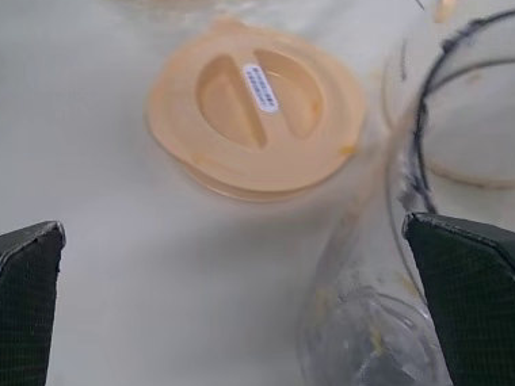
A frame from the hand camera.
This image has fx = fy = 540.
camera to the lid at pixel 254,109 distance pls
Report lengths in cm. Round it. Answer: 32 cm
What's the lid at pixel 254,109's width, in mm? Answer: 123 mm
